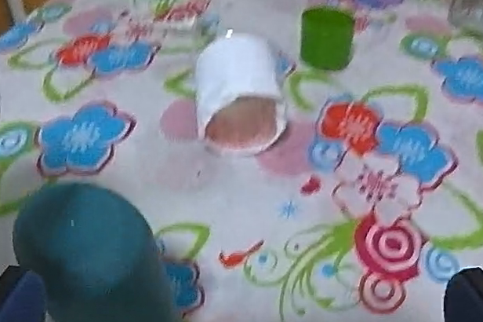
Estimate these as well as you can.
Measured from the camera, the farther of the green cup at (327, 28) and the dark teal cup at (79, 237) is the green cup.
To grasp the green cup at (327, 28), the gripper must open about 48 mm.
